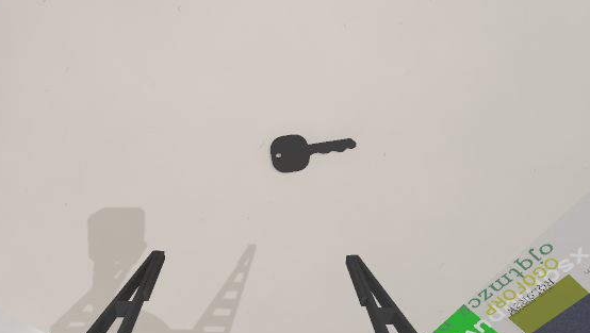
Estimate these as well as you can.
For this photo, is pixel x=490, y=311 or pixel x=331, y=67 closer to the camera?
=> pixel x=331, y=67
At what distance from the camera does pixel x=508, y=159 appear (m)? Round it. Just the number.
=> 0.27
distance from camera to the key at x=301, y=151 (m)? Round it. Just the number.
=> 0.25
